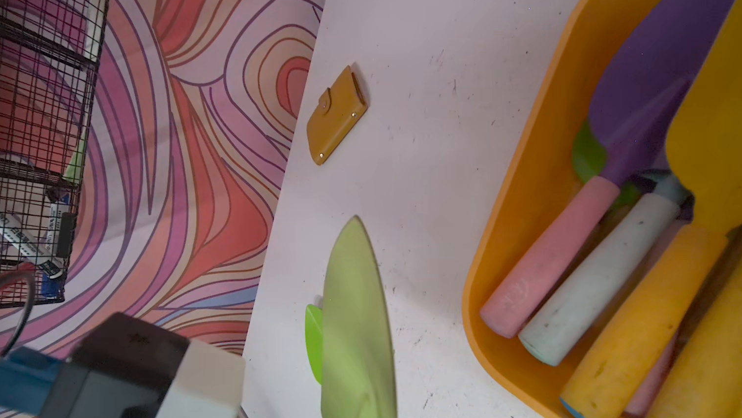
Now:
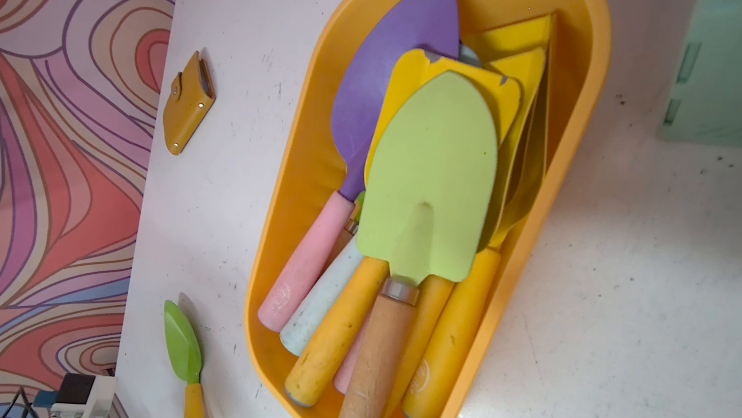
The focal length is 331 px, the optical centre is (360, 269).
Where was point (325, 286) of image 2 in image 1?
[585, 275]
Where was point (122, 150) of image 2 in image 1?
[257, 167]
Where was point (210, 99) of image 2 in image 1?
[363, 108]
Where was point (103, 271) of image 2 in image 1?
[233, 279]
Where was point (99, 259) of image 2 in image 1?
[231, 267]
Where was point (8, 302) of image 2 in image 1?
[158, 304]
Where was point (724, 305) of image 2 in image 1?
out of view
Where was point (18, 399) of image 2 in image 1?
hidden
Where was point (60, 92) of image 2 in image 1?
[217, 115]
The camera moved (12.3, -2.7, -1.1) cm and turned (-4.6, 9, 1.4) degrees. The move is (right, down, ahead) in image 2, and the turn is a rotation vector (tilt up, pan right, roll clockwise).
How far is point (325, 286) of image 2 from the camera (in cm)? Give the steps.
Match in image 1: (585, 275)
Lens distortion: small
With the camera's turn undone = (585, 275) rotated by (4.6, -9, -1.4) degrees = (516, 245)
Disparity in x = 516 - 325 = 191 px
Pixels from centre = 516 - 360 = 156 px
Depth = (focal length * move right - pixels from centre * move ahead) / disparity = (331 * 12.3 - 156 * (-1.1)) / 191 = (4071.3 - (-171.6)) / 191 = 4242.9 / 191 = 22.2 cm
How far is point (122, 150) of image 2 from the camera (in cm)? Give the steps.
Match in image 1: (257, 167)
Lens distortion: small, but non-square pixels can throw off triangulation
Depth ~ 56.5 cm
